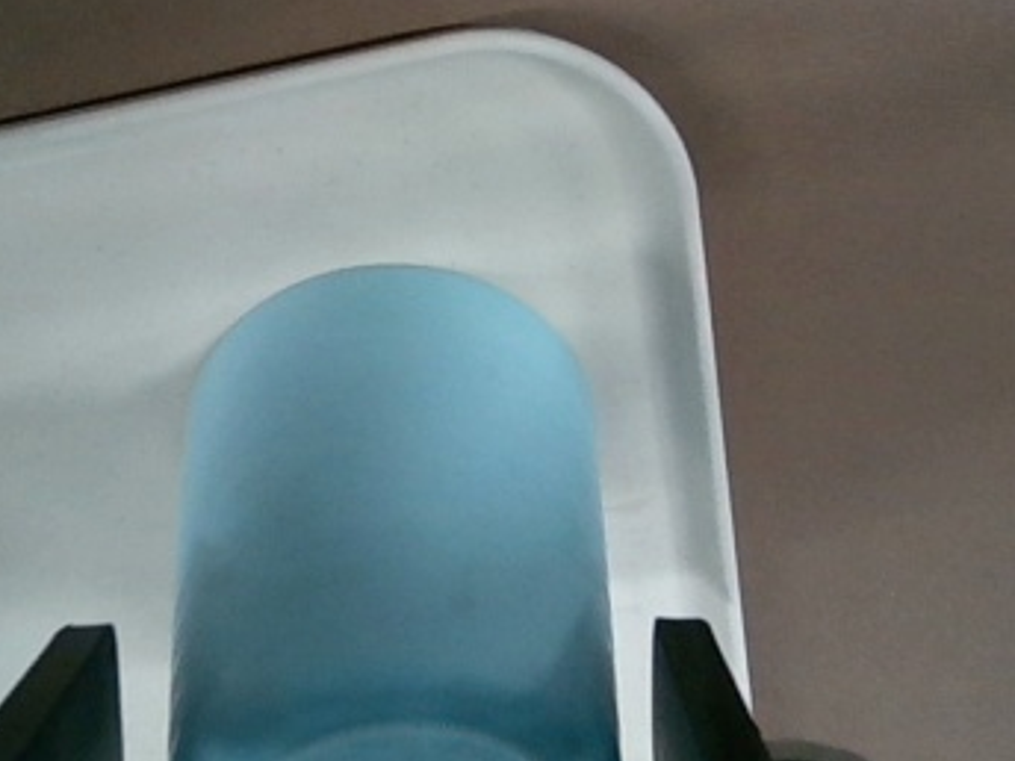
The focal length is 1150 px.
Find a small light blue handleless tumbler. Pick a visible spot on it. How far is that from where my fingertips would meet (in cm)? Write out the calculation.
Where the fingertips would meet: at (388, 663), depth ~ 16.4 cm
Small light blue handleless tumbler: at (390, 620), depth ~ 13.4 cm
Ahead = object depth - fingertip depth = 13.4 - 16.4 = -3.0 cm
Right of the fingertips ~ 0.2 cm
Down from the fingertips ~ -1.6 cm
Distance = sqrt(ahead**2 + right**2 + down**2) = sqrt((-3.0)**2 + 0.2**2 + (-1.6)**2) = 3.4 cm
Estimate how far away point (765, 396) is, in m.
0.221
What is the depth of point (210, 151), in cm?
18.8
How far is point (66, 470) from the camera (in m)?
0.211
